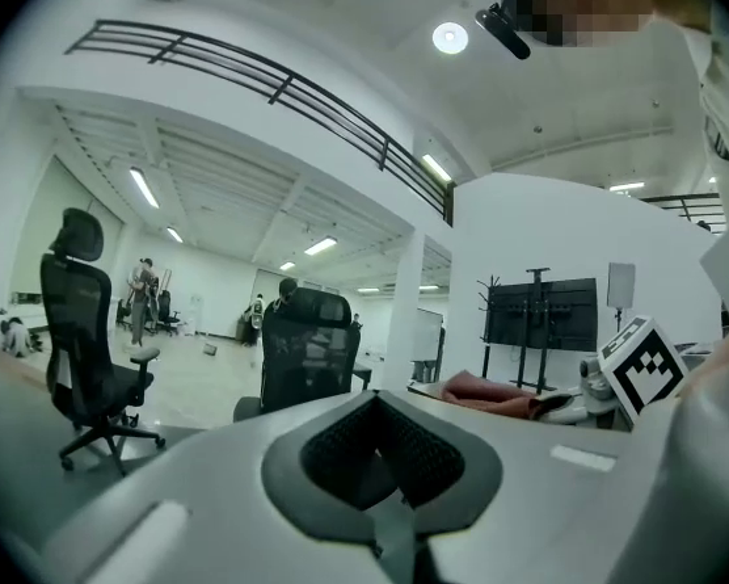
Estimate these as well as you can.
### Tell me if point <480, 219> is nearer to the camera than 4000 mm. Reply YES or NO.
YES

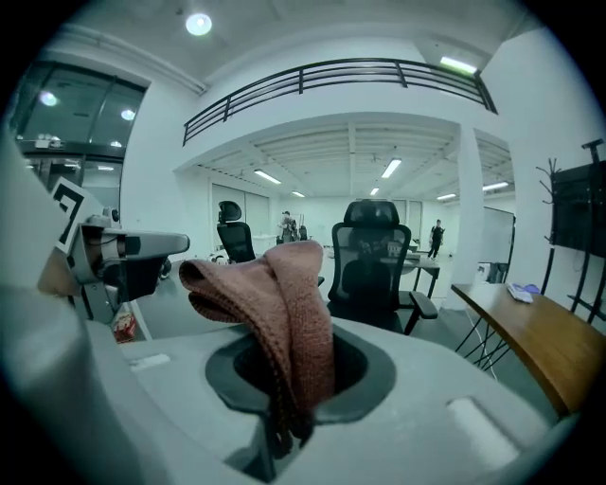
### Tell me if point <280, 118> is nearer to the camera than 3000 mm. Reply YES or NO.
YES

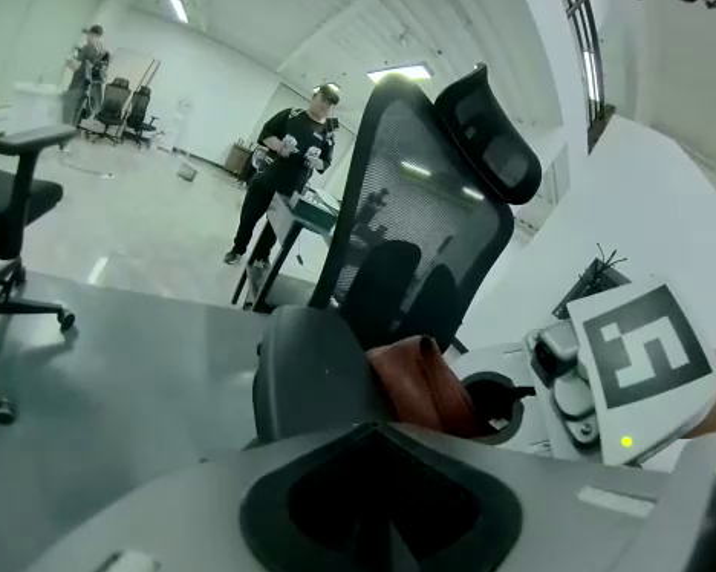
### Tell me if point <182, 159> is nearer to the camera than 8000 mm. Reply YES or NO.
YES

